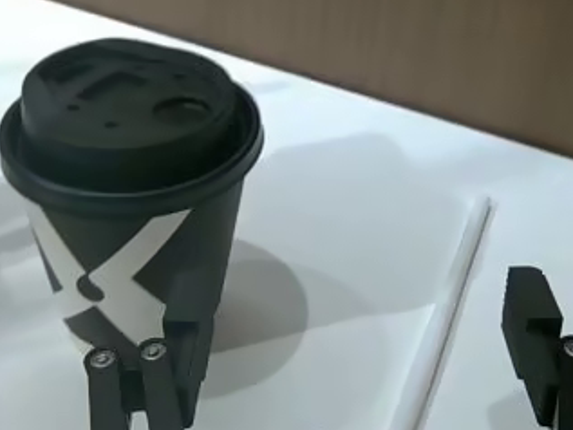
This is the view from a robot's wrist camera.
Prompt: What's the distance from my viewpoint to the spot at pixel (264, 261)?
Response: 0.342 metres

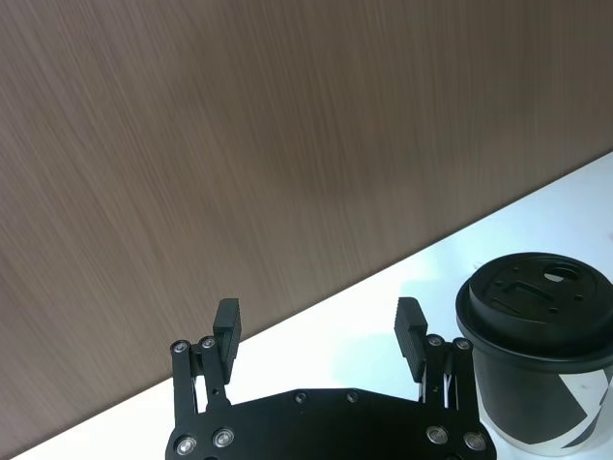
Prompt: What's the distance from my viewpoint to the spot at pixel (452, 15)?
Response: 0.411 metres

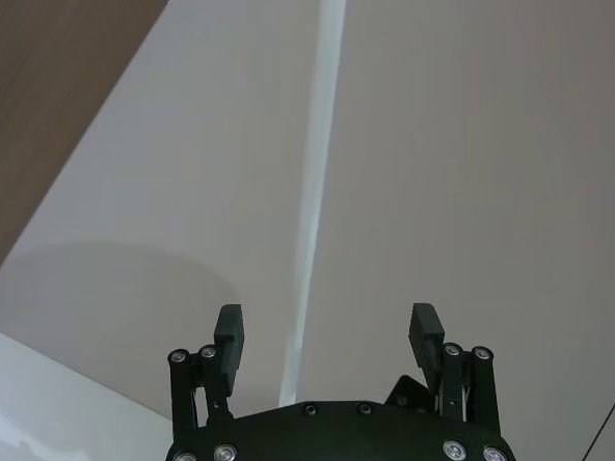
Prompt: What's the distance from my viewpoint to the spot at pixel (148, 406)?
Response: 0.648 metres

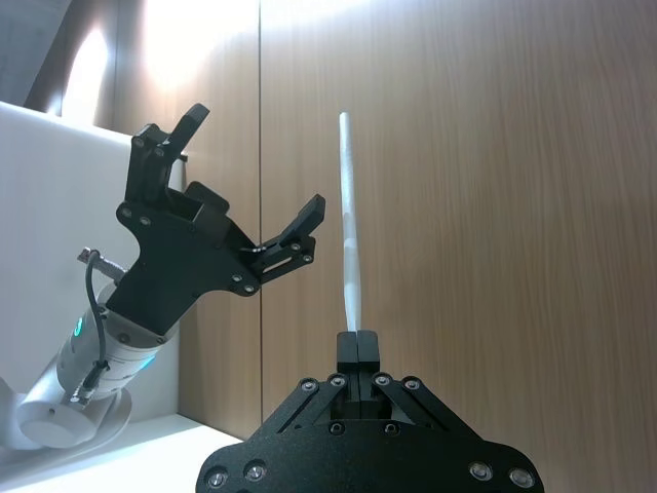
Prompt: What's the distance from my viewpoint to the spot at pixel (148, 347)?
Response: 0.268 metres

